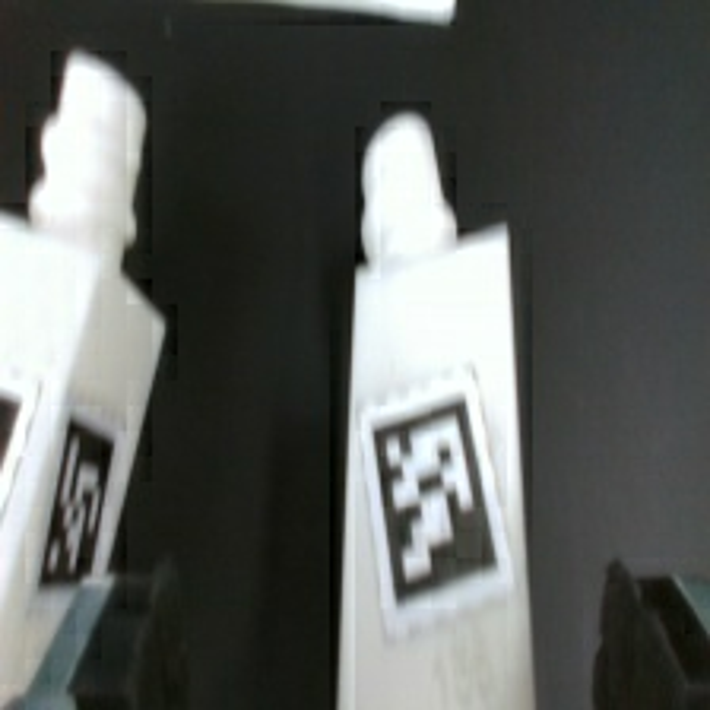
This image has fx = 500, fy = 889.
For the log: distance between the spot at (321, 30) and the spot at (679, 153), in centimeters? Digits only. 12.3
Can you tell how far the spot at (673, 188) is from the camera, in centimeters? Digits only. 16.3
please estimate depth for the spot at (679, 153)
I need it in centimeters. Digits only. 16.7
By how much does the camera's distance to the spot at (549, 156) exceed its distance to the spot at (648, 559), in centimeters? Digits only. 3.4
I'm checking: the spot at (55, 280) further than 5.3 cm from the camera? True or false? True
